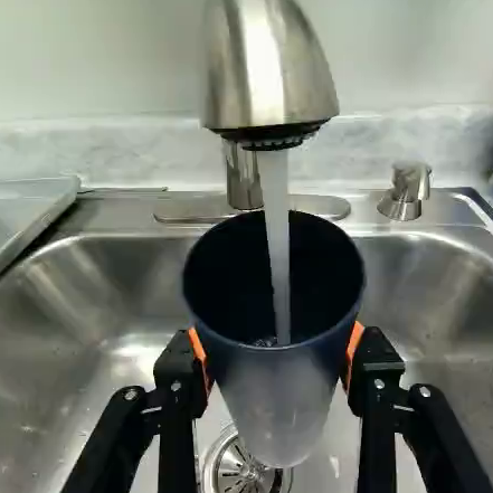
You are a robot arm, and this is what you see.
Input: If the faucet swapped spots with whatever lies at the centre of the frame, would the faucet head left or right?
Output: left
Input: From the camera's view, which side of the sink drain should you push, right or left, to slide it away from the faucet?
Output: right
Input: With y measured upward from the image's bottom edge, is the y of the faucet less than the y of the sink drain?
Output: no
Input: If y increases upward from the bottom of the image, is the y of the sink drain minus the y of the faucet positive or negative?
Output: negative
